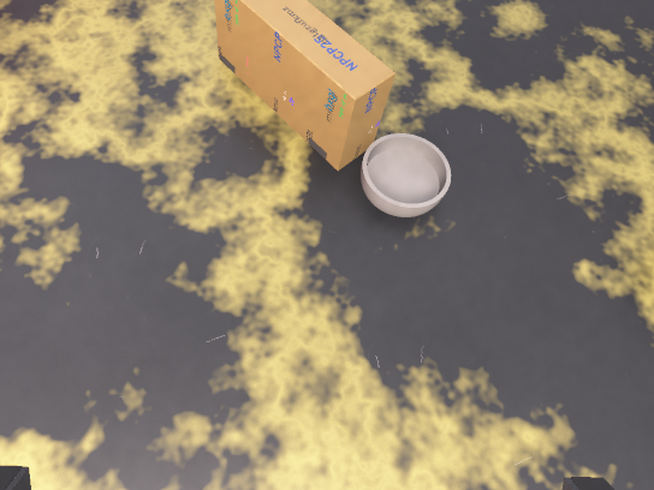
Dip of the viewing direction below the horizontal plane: 63°
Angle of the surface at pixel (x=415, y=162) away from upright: 90°
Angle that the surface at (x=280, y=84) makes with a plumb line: 0°
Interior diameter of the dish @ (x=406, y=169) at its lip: 2 in
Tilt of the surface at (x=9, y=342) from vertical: 90°
